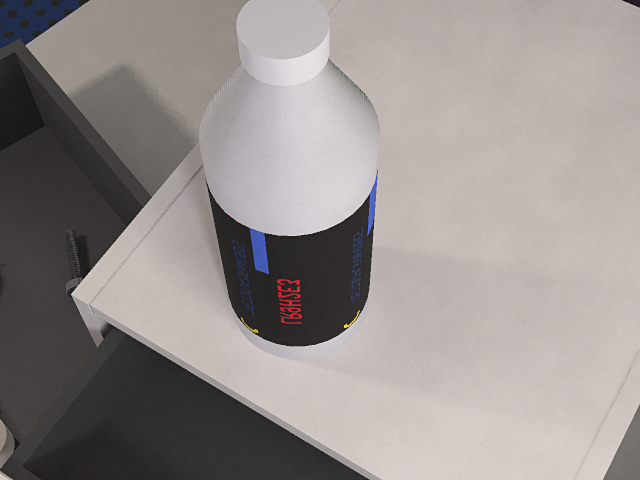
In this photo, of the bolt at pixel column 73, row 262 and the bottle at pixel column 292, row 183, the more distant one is the bolt.
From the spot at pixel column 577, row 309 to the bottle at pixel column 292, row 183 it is 19.5 centimeters.
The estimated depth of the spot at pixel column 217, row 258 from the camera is 49.6 centimeters.
